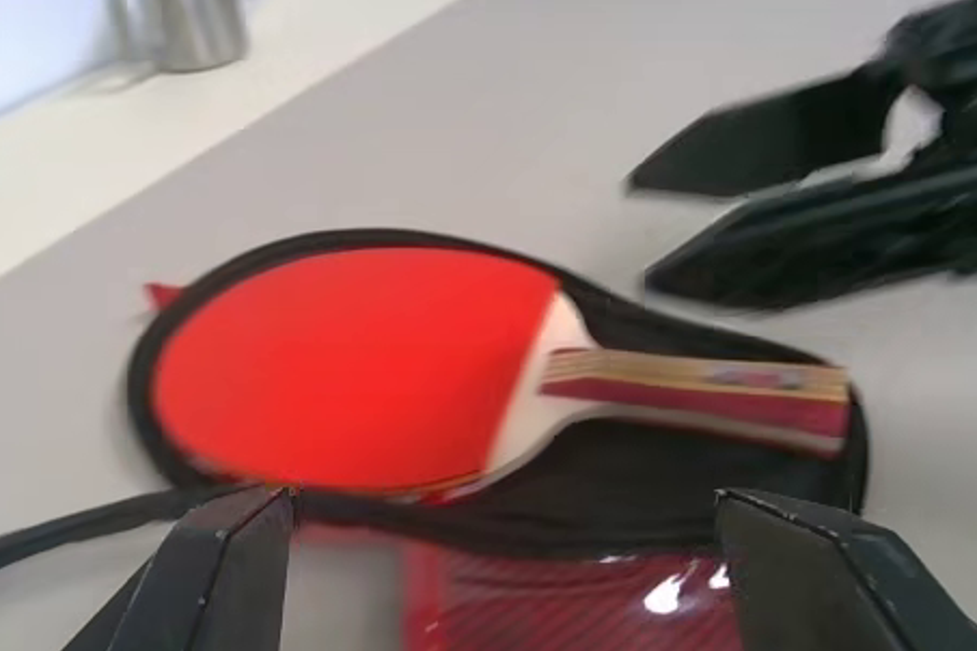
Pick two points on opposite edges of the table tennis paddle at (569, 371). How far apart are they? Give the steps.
Real size ≈ 25.0 cm
Opposite edges: (152, 371), (842, 371)
Size in the image = 842 − 152 = 690 px
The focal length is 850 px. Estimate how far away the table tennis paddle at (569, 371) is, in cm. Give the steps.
Depth = focal length × real size / size in the image = 850 × 25.0 / 690 = 30.8 cm
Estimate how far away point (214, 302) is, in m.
0.366
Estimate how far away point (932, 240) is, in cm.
21.7
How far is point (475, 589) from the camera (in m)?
0.239
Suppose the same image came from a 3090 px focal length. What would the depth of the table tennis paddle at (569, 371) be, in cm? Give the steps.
Depth = focal length × real size / size in the image = 3090 × 25.0 / 690 = 112.0 cm
